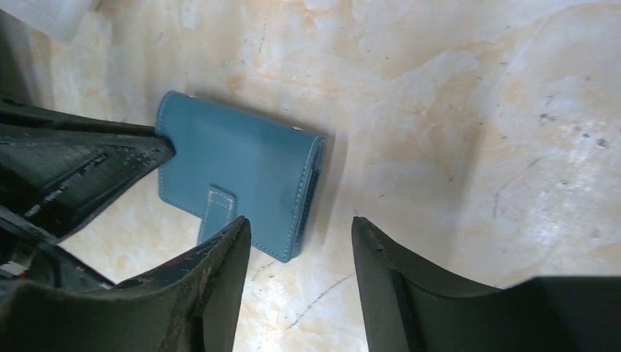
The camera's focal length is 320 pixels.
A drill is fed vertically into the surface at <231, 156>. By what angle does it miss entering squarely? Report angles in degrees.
5
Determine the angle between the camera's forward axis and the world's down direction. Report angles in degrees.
30
